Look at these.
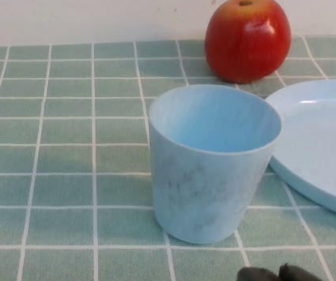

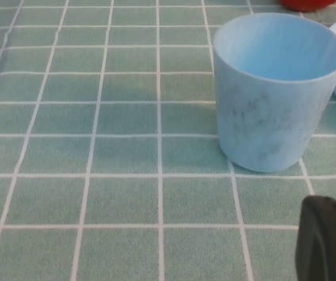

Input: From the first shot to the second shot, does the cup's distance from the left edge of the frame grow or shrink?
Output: Grow.
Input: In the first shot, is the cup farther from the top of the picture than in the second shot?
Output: Yes.
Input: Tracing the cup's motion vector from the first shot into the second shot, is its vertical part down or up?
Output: Up.
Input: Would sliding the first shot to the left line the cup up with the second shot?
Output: No.
